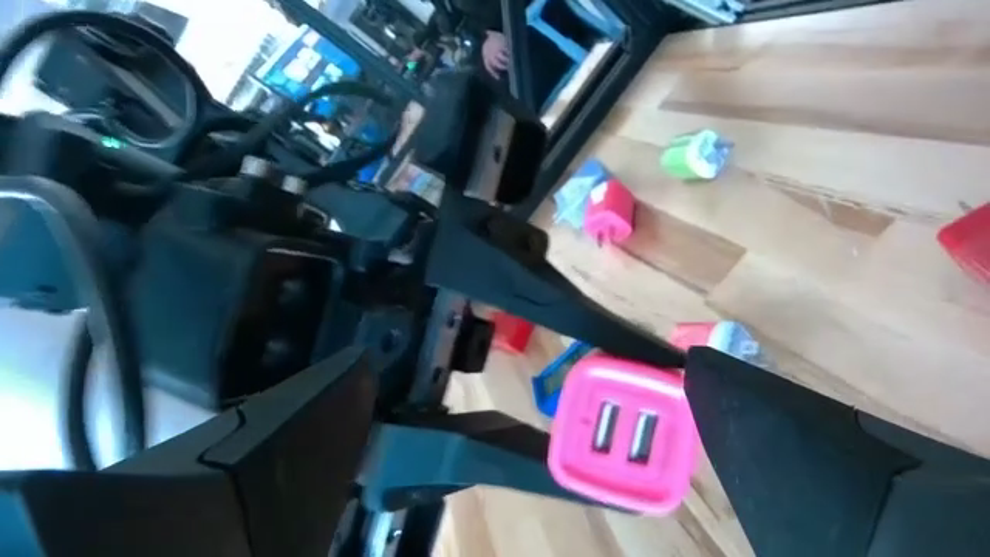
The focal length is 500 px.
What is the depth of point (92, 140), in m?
0.16
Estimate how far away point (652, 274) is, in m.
0.37
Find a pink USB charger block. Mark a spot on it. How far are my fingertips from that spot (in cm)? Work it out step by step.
Where the fingertips would meet: pixel (544, 371), depth ≈ 11.0 cm
Pink USB charger block: pixel (624, 433), depth ≈ 12.2 cm
Forward = object depth − fingertip depth = 12.2 − 11.0 = 1.2 cm
Right of the fingertips ≈ 2.1 cm
Down from the fingertips ≈ 1.8 cm
Straight-line distance = √(forward² + right² + down²) = √(1.2² + 2.1² + 1.8²) = 3.0 cm
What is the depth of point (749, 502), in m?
0.08
